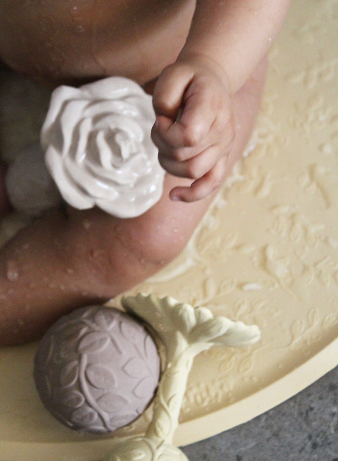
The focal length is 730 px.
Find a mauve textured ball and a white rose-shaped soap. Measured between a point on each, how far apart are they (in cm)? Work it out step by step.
Mauve textured ball: at (96, 369), depth ≈ 36.8 cm
White rose-shaped soap: at (103, 146), depth ≈ 37.3 cm
Difference across the image ≈ 11.3 cm
Depth difference = 37.3 - 36.8 = 0.5 cm
Total distance = √(difference across the image² + depth difference²) = √(11.3² + 0.5²) = 11.3 cm
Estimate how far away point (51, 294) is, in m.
0.410
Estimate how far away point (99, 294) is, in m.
0.416
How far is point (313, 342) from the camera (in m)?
0.415
